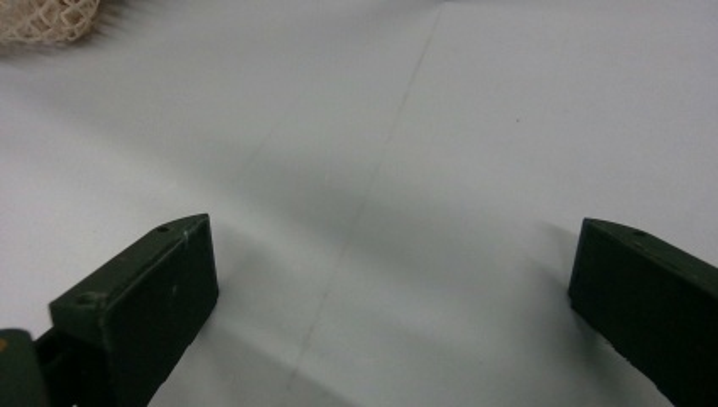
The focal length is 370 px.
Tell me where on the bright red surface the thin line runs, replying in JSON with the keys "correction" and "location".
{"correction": "The surface is whitish grey, not bright red.", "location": "from the top, near the middle, slanting down to the left between the gripper's fingers"}
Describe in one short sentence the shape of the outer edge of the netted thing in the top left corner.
Its visible outer edge is rounded.
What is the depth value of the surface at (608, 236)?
74mm.
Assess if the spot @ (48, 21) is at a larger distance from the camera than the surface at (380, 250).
Yes.
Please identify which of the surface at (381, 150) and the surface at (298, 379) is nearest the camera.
The surface at (298, 379).
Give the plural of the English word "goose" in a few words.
The plural is "geese".
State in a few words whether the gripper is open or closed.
Open, with a wide gap.
